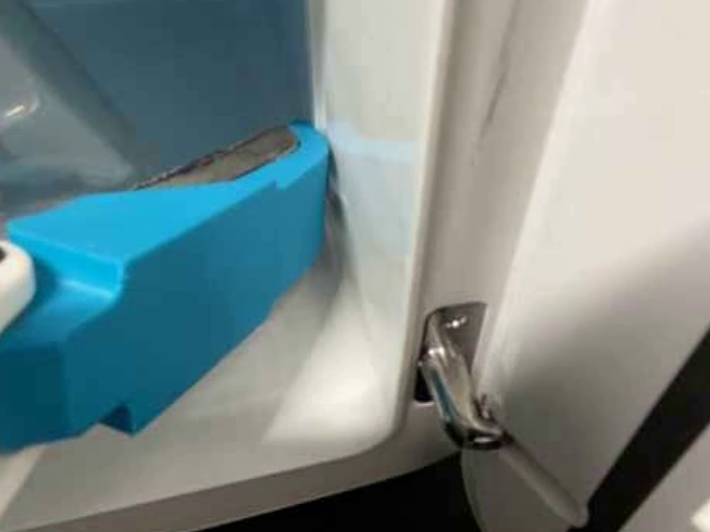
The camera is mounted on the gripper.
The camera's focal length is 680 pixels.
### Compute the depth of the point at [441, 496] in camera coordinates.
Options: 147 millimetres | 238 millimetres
147 millimetres

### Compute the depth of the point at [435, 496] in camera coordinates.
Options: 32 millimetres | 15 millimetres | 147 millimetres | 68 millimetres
147 millimetres

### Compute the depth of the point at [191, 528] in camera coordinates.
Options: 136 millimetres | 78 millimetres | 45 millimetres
136 millimetres

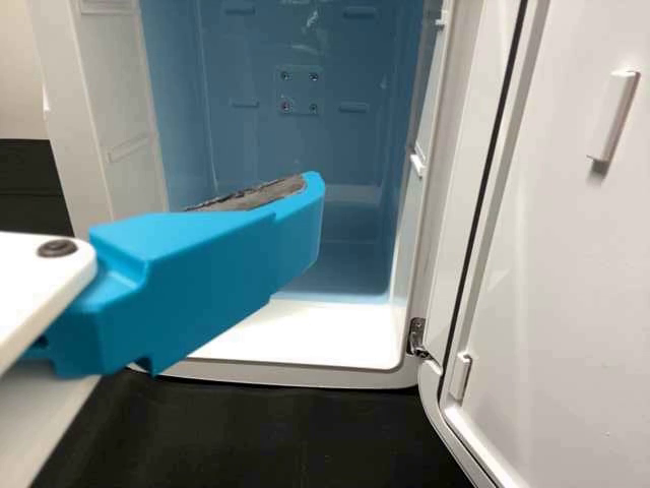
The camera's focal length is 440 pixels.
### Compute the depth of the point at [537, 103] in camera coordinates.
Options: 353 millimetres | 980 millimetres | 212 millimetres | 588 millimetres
212 millimetres

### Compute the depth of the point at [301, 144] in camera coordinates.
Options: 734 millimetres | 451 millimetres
451 millimetres

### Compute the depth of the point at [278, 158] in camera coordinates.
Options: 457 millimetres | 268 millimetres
457 millimetres

